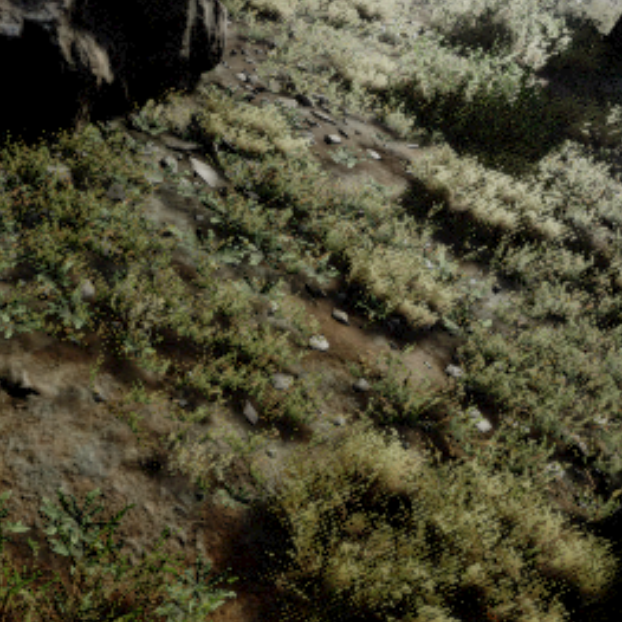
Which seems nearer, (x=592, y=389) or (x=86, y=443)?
(x=86, y=443)

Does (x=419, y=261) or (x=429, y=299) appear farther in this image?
(x=419, y=261)

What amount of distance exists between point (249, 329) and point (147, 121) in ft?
7.33

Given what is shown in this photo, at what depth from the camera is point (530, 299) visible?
203 inches

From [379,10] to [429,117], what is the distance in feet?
8.48

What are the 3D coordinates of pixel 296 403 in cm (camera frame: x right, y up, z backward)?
(-8, -42, -338)

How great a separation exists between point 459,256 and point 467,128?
2.22 metres

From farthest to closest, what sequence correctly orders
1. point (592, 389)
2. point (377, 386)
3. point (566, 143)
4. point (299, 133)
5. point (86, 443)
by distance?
1. point (566, 143)
2. point (299, 133)
3. point (592, 389)
4. point (377, 386)
5. point (86, 443)

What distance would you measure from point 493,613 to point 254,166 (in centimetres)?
298

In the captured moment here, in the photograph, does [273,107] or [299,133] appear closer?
[299,133]

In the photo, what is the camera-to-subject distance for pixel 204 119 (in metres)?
5.27

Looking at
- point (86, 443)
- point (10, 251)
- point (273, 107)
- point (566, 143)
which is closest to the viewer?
point (86, 443)

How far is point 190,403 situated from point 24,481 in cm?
85

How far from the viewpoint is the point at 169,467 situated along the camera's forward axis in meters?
2.92

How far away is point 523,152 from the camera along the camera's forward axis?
7.42m

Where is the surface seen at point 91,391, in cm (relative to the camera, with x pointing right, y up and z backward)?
(-93, -34, -306)

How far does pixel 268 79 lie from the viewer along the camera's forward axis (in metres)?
6.65

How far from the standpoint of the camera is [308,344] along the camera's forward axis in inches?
153

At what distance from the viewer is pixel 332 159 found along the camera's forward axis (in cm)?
580

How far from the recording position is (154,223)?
13.5 feet

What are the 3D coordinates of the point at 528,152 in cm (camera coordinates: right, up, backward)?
(180, 133, -707)

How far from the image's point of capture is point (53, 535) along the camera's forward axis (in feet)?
8.09

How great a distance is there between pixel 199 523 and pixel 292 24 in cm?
647
